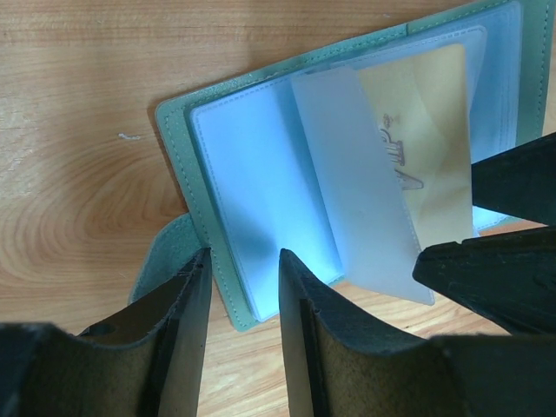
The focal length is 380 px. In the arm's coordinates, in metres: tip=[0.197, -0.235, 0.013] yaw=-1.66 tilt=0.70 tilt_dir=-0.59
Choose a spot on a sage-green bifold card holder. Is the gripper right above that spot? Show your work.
Sage-green bifold card holder: pixel (274, 197)
Spot straight below the gripper: (239, 252)
Offset right in the picture ≈ 0.014 m
Offset up in the picture ≈ 0.022 m
Picture right, in the arm's axes = (cos(yaw), sin(yaw)) = (cos(-1.66), sin(-1.66)) = (-0.089, -0.996)
Picture up, in the arm's axes = (-sin(yaw), cos(yaw)) = (0.996, -0.089)
Move = offset right · picture right + offset up · picture up = 0.014 · (-0.089, -0.996) + 0.022 · (0.996, -0.089) = (0.021, -0.016) m
Goal = tip + move = (0.197, -0.235) + (0.021, -0.016) = (0.218, -0.251) m
Length of the move = √(0.021² + (-0.016)²) = 0.026 m
Lined up (within 0.02 m)? 0.026 ≥ 0.02, so no
